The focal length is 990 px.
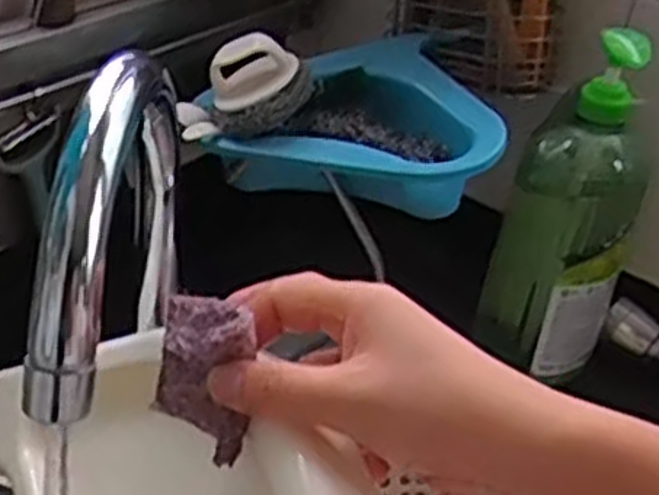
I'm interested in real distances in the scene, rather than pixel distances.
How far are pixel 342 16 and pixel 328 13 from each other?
0.023m

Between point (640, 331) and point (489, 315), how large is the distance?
127mm

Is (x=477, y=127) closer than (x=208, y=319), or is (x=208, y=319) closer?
(x=208, y=319)

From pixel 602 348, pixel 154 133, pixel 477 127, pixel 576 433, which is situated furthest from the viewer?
pixel 602 348

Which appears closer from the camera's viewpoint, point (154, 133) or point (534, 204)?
point (154, 133)

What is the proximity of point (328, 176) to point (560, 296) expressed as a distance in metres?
0.206

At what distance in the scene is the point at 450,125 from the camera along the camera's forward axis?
2.350ft

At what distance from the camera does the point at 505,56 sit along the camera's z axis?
2.583ft

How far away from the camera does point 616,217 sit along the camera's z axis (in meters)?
0.751

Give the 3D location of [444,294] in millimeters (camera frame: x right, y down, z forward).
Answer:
(126, 52, 1099)

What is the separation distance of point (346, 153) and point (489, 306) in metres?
0.245

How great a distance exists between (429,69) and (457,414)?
464mm

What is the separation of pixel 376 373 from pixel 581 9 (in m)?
0.545

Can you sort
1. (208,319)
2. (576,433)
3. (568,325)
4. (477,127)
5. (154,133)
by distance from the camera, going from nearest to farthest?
(576,433) → (208,319) → (154,133) → (477,127) → (568,325)

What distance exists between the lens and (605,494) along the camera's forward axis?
0.336 meters

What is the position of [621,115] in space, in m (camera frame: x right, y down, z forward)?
(0.209, -0.094, 0.723)

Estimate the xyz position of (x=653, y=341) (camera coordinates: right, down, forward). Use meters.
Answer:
(0.275, 0.080, 0.857)

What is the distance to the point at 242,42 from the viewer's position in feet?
2.308

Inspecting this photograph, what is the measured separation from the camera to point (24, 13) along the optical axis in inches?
27.30

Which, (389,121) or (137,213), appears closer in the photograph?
(137,213)

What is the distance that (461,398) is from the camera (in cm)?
34.2

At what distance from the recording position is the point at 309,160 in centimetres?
69.1

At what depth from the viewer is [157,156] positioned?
466mm
